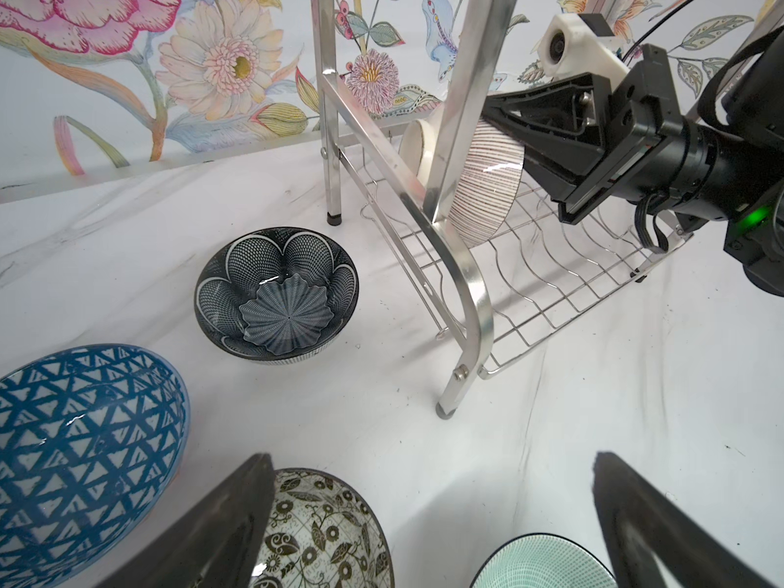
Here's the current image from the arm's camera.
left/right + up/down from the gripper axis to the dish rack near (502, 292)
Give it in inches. right 3.2, down 3.3
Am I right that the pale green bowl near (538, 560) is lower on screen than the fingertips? yes
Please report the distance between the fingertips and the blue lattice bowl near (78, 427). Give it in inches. 10.5
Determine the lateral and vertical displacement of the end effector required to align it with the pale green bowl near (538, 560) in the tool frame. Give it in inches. right 2.7, down 6.0
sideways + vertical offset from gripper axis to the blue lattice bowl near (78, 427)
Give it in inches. left 9.1, down 3.4
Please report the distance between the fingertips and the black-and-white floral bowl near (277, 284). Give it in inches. 9.9
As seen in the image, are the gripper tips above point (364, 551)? yes
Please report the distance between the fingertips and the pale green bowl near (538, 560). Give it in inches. 6.8
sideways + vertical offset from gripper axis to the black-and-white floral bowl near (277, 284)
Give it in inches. left 5.4, down 1.8
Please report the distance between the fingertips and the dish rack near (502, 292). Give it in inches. 11.4
